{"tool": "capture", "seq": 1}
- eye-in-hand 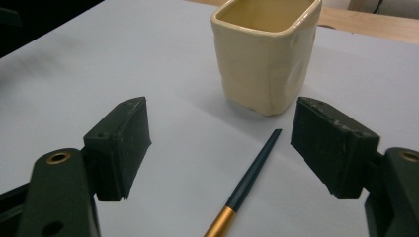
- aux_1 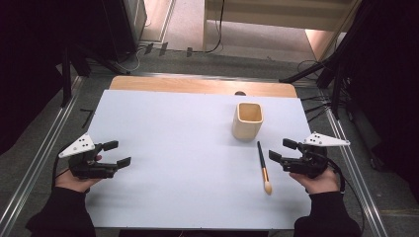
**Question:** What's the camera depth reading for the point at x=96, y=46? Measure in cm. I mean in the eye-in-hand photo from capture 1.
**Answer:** 43.9 centimeters

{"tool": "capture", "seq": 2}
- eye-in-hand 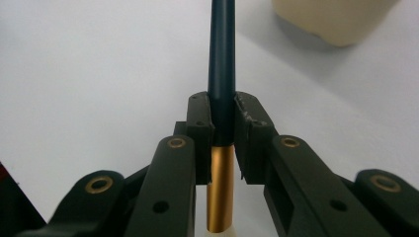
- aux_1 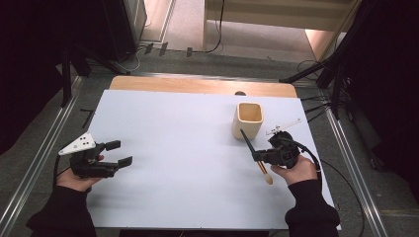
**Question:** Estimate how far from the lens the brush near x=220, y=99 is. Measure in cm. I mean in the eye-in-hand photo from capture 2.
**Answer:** 9.0 centimeters

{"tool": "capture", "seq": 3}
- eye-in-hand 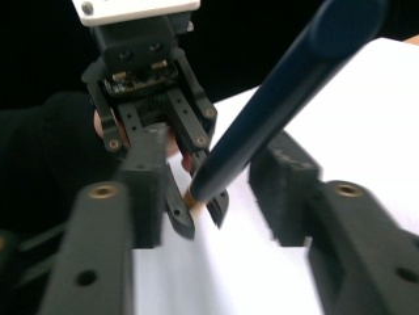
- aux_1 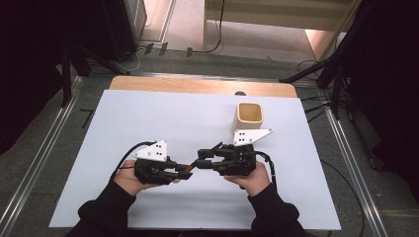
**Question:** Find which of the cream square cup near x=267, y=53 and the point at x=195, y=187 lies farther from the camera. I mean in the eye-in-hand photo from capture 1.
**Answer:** The point at x=195, y=187

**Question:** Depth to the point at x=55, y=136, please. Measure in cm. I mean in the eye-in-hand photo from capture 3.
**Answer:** 27.4 centimeters

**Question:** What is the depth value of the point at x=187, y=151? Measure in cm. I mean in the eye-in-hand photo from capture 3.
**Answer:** 18.6 centimeters

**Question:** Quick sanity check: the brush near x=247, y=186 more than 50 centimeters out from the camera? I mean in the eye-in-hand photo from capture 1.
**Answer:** No

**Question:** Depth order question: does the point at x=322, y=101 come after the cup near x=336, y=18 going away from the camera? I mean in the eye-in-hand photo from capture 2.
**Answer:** Yes

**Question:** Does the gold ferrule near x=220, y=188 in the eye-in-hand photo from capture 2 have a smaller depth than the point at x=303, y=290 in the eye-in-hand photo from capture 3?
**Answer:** Yes

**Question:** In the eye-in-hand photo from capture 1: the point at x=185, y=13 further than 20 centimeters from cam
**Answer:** Yes

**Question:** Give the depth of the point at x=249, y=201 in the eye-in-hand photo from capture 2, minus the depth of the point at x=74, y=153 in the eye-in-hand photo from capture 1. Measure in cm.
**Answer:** 9.8 centimeters

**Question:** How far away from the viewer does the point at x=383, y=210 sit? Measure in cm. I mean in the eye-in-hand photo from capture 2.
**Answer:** 5.3 centimeters

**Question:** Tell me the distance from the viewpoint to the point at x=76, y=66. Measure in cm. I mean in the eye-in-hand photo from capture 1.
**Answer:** 40.5 centimeters

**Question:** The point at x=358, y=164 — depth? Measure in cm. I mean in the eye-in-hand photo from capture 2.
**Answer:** 15.4 centimeters

